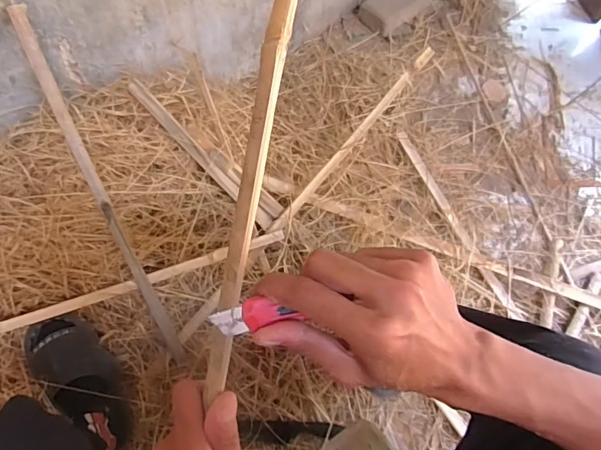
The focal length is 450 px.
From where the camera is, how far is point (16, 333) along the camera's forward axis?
0.79 meters

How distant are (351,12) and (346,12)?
1.5 cm

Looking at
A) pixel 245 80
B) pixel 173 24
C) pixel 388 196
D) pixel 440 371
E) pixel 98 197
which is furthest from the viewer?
pixel 245 80

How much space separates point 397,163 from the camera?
1110 millimetres

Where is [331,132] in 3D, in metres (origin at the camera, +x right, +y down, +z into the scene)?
(0.072, -0.230, 1.126)

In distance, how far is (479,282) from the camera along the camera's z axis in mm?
1013

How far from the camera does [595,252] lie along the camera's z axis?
108.8 centimetres

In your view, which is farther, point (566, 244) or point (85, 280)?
point (566, 244)

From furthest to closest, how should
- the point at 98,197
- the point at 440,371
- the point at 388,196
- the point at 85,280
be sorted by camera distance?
the point at 388,196 > the point at 85,280 > the point at 98,197 > the point at 440,371

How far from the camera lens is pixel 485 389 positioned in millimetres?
314

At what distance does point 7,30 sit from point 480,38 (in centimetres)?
120.4

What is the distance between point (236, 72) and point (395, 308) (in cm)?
99.6

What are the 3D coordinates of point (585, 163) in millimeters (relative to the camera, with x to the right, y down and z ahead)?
(683, -152, 1182)

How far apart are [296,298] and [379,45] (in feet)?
3.85

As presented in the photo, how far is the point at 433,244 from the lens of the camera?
987 mm

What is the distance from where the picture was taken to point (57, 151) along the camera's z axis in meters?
0.79

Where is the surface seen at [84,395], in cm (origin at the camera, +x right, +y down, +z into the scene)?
(-38.7, 30.5, 76.5)

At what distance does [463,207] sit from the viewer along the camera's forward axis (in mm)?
1096

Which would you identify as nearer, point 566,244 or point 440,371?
point 440,371

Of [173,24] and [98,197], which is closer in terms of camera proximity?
[98,197]

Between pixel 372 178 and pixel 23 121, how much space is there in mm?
759

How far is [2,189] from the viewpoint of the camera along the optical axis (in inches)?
31.11

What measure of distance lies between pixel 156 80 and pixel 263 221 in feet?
1.22
